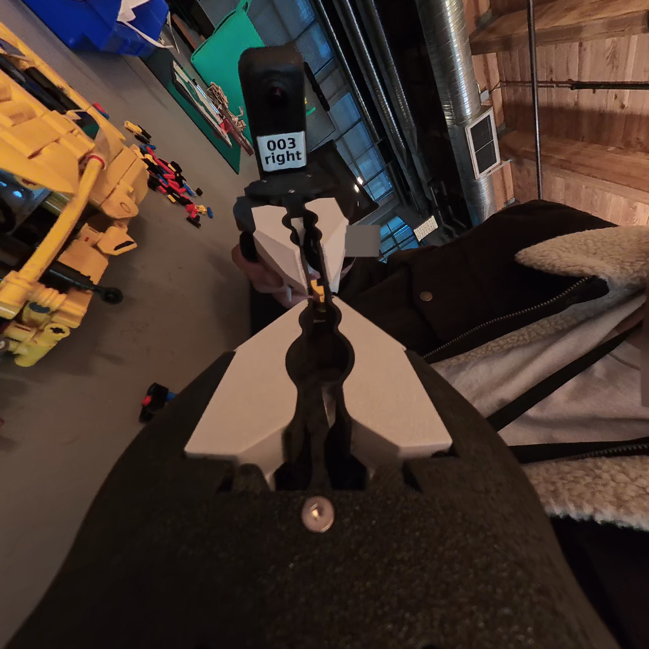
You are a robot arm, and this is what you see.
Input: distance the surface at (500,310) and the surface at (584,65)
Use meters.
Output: 3.935
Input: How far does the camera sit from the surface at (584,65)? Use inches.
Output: 99.0
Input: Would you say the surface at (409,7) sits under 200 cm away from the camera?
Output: nope
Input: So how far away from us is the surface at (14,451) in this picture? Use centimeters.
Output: 10.1
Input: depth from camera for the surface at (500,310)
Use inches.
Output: 11.6
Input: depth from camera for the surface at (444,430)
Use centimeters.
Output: 6.9
